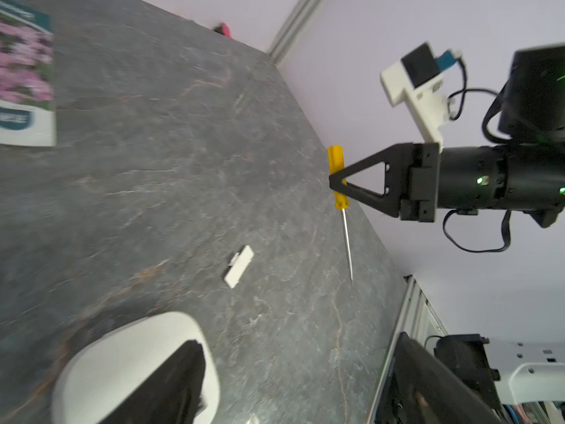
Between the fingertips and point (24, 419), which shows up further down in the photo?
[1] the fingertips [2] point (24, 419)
[2]
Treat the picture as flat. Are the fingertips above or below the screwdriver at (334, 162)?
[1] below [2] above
[1]
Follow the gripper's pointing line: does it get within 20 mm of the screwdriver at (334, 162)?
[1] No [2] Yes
[1]
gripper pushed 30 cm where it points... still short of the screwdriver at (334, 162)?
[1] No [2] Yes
[1]
